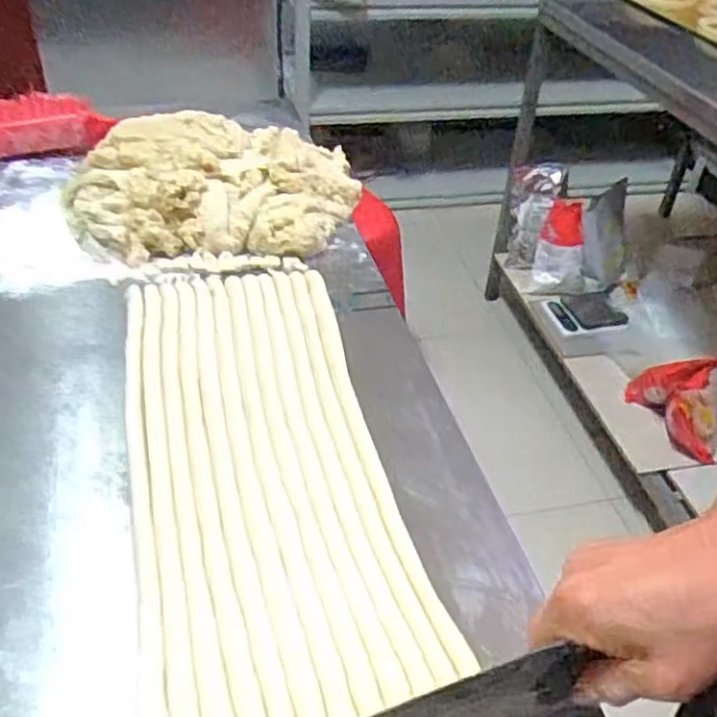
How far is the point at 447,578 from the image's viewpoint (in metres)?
0.470

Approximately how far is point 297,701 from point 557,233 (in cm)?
158.4

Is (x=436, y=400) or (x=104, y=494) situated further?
(x=436, y=400)

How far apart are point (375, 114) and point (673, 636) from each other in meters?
2.315

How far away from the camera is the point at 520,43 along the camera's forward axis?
2.409 meters

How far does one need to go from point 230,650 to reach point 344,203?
532mm

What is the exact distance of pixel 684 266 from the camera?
6.132 ft

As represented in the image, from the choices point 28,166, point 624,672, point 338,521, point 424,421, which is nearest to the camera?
point 624,672

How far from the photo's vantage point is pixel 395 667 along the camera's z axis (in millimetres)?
405

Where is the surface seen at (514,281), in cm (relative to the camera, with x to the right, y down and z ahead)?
(43.4, -21.5, 200.3)

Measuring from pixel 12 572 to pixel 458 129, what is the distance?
2.336m

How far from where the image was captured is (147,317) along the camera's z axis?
645 millimetres

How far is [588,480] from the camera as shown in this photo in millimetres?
1624

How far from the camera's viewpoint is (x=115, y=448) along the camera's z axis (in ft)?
1.793

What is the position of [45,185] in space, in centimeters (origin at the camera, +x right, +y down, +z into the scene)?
(-38.6, -21.4, 88.9)

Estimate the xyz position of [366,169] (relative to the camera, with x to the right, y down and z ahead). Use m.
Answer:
(0.029, -0.678, 2.589)

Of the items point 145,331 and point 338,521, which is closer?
point 338,521

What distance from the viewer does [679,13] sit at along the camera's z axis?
1524mm

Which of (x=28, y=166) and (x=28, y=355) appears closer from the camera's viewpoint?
(x=28, y=355)

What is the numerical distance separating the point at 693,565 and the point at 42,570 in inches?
15.17

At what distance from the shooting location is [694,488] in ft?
4.541

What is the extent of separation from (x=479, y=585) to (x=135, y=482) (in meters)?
0.252

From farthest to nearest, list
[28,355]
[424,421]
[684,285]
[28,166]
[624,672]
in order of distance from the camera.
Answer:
1. [684,285]
2. [28,166]
3. [28,355]
4. [424,421]
5. [624,672]
